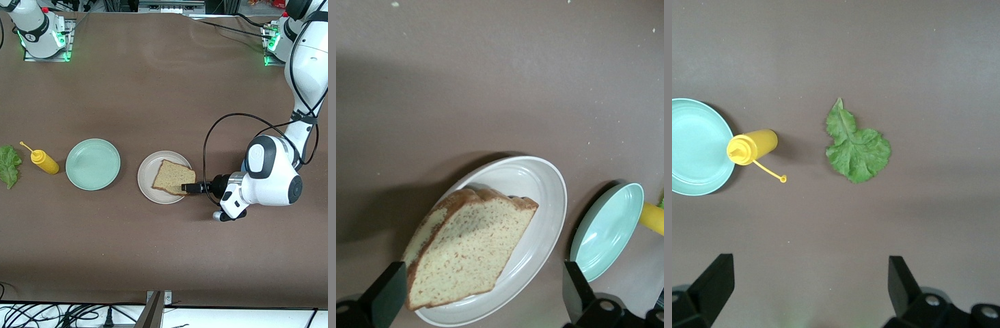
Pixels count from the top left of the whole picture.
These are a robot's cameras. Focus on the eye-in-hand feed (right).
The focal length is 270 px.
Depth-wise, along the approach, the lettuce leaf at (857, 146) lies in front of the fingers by 37.4 centimeters.
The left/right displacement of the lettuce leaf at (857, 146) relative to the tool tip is 6.6 centimeters right.
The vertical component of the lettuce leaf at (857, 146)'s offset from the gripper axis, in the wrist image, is 5.4 centimeters up.
